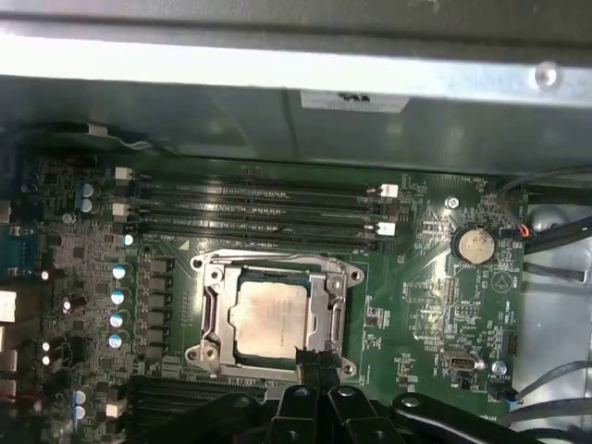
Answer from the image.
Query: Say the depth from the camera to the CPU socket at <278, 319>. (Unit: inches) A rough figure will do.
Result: 8 inches.
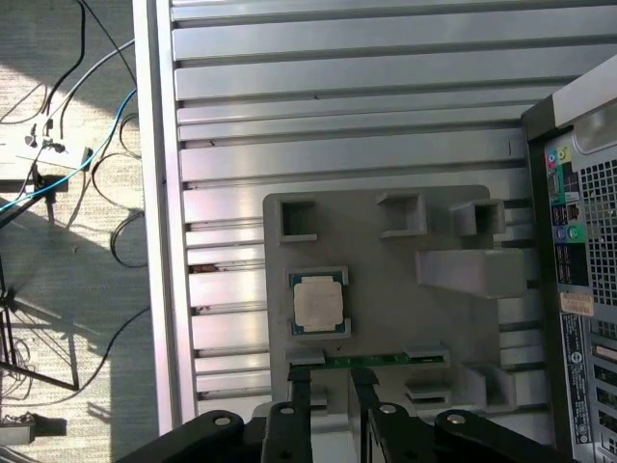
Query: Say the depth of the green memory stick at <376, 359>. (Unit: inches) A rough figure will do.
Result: 14 inches.
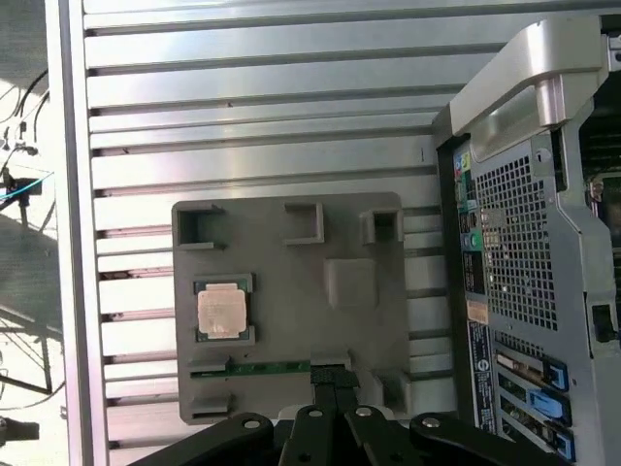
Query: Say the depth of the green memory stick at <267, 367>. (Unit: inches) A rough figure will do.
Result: 14 inches.
